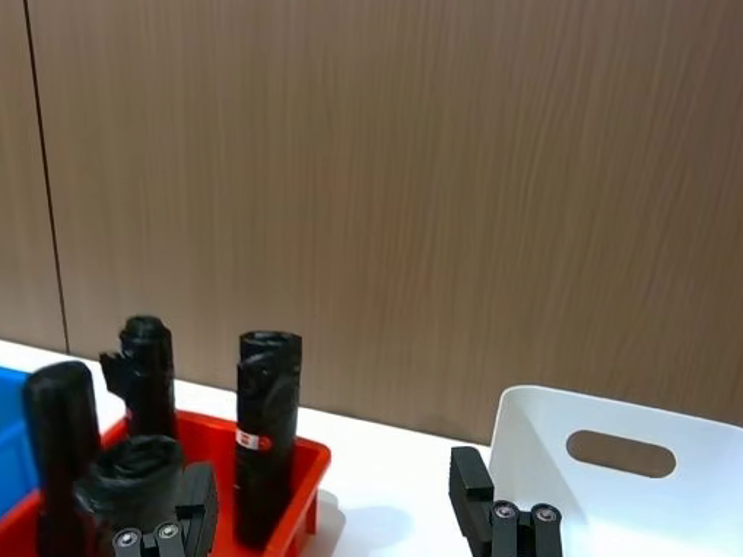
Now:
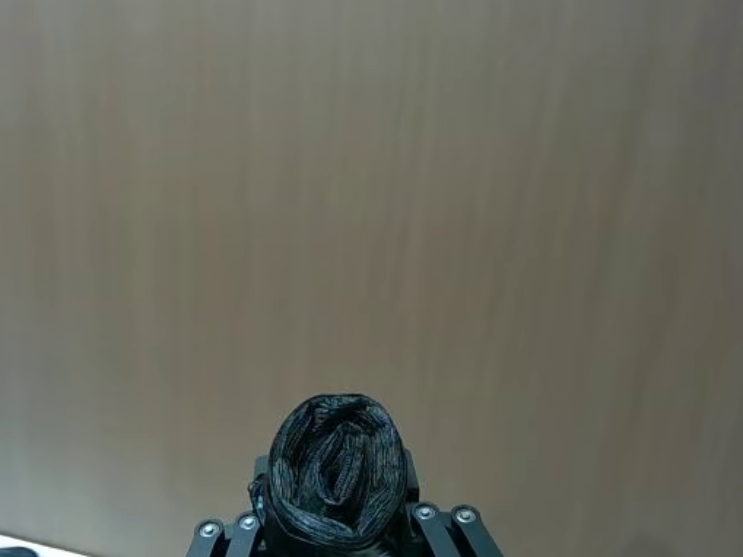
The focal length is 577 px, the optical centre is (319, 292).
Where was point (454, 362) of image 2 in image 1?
[622, 200]
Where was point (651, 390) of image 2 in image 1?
out of view
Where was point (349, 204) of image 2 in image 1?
[534, 62]
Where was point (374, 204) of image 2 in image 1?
[557, 60]
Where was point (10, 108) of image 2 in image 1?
[236, 0]
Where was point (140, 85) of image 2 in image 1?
out of view
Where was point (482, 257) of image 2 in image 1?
[654, 101]
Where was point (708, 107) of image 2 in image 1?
out of view
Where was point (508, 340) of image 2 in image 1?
[674, 177]
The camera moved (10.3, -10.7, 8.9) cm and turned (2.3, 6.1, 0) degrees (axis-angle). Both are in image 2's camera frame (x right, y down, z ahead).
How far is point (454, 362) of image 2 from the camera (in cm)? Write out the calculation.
In image 1: (622, 200)
Lens distortion: small
Without the rotation = (622, 200) rotated by (-2.3, -6.1, 0) degrees = (546, 227)
Parallax in y = 227 - 362 = -135 px
Pixels from centre = 227 - 292 = -65 px
Depth = (focal length * move down - pixels from centre * move ahead) / parallax = (577 * (-10.7) - (-65) * 8.9) / (-135) = (-6173.9 - (-578.5)) / (-135) = -5595.4 / (-135) = 41.4 cm
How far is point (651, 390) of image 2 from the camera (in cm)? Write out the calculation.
In image 1: out of view, so can't triangulate
Depth: about 38.5 cm
